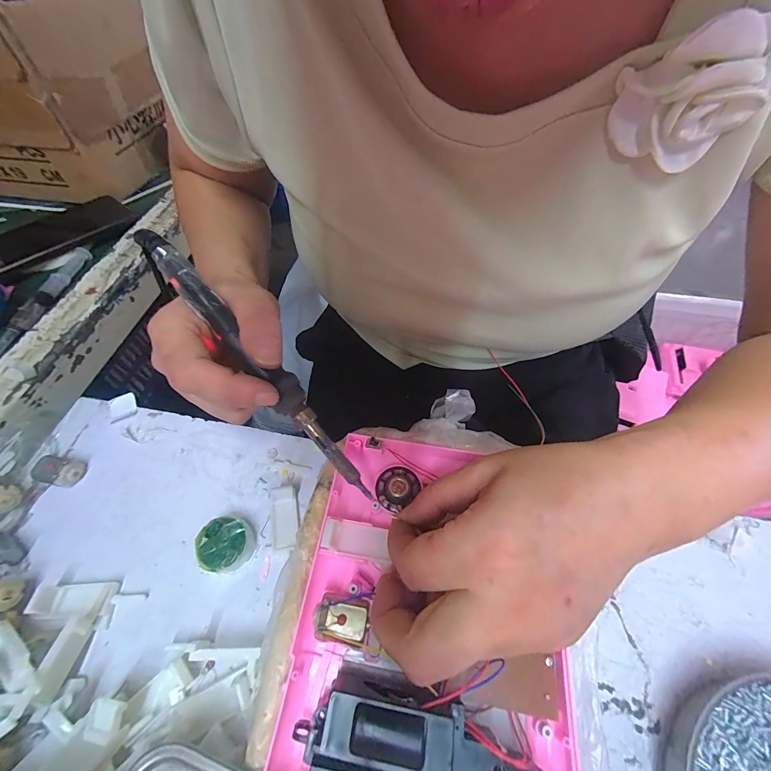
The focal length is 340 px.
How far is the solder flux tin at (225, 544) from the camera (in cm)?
22.2
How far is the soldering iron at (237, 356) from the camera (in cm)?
18.5
